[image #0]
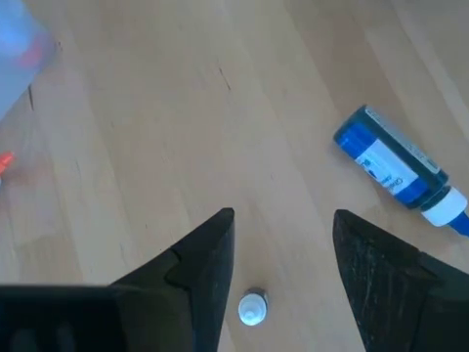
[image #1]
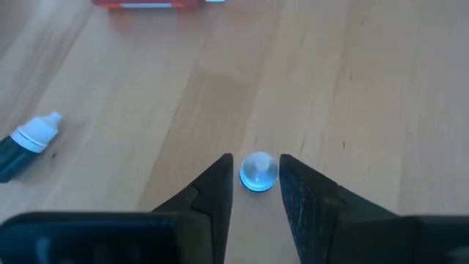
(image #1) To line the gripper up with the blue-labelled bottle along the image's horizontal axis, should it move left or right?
Left.
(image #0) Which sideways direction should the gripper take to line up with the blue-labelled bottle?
Right.
